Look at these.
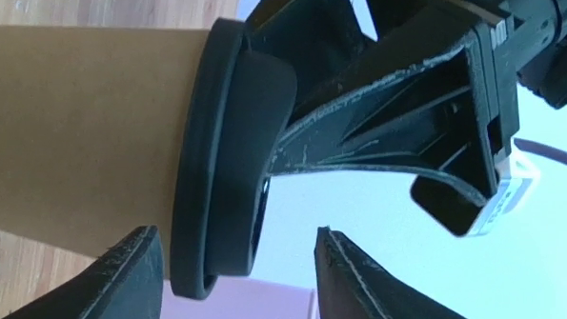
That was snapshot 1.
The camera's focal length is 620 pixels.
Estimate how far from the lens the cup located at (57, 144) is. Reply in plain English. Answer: Its depth is about 17 cm.
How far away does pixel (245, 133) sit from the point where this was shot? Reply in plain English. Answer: It's about 16 cm away.
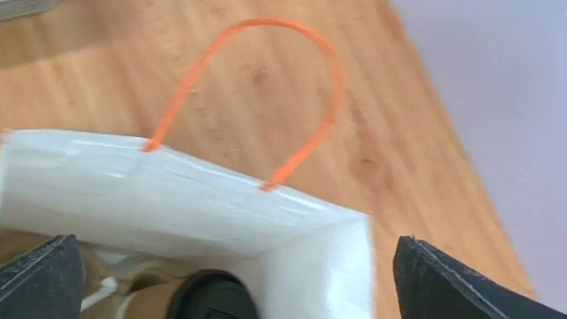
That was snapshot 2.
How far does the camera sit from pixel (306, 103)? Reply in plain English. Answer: That's 72 cm.
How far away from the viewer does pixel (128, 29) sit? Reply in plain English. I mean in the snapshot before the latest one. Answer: About 19 cm from the camera.
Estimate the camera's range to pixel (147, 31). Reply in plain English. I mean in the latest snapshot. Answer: It's roughly 66 cm from the lens.
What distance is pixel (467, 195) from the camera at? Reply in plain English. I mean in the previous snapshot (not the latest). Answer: I'd say 26 cm.
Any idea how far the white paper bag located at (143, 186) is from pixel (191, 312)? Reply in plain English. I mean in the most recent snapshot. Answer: About 12 cm.
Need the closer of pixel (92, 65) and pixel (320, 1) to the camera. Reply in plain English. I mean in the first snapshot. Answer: Looks like pixel (92, 65).
